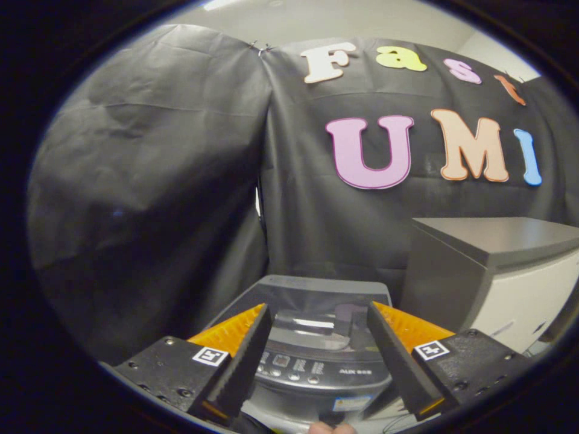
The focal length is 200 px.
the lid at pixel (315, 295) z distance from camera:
17.5in
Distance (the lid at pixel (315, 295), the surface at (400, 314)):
14.7in
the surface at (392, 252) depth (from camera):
20.7in
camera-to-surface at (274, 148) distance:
23.7in
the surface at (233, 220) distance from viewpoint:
22.4in
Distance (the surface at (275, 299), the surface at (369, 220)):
14.4in
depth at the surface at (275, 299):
17.9in
